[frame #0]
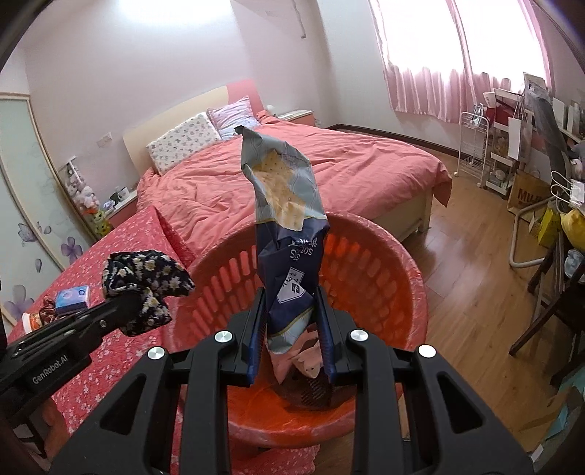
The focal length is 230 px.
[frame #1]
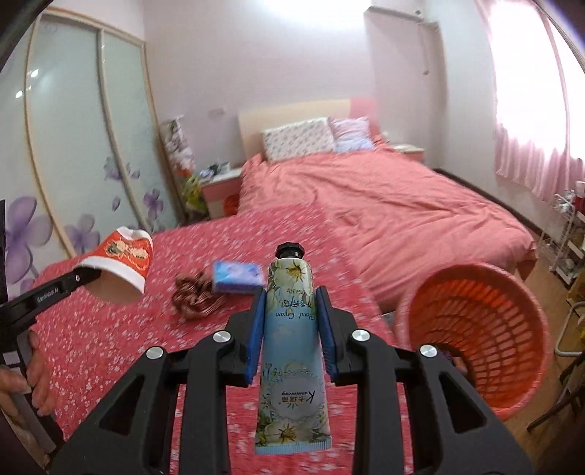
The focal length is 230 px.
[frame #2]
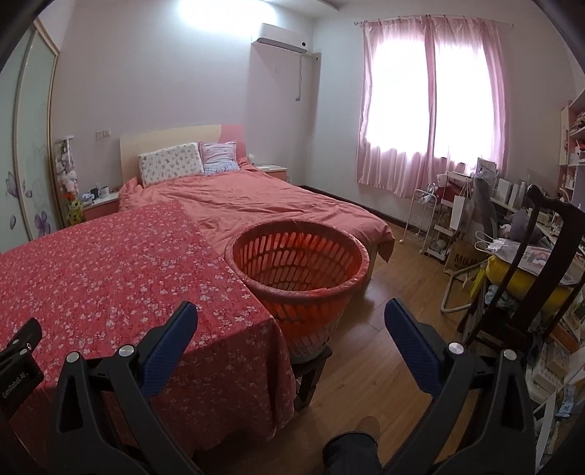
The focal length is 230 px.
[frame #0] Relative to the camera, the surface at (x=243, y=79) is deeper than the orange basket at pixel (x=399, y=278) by 176.1cm.
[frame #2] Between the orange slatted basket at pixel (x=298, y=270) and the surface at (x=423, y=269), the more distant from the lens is the surface at (x=423, y=269).
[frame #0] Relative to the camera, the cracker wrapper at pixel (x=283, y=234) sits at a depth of 9.7cm.
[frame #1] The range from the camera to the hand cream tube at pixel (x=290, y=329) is 9.0cm.
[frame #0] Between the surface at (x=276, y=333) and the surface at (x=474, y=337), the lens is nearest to the surface at (x=276, y=333).
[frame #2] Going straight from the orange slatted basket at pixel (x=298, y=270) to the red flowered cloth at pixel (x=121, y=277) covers 41.8cm.
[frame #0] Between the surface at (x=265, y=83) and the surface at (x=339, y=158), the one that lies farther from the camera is the surface at (x=265, y=83).
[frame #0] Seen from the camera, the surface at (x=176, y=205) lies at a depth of 104.5cm.
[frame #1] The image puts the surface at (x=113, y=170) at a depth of 120.7cm.
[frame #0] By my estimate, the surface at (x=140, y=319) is 12.2cm from the camera.
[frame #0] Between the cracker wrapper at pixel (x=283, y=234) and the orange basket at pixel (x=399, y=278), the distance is 15.7cm.
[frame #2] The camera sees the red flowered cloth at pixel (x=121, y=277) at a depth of 28.5cm.
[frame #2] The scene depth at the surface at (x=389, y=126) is 214.6cm.
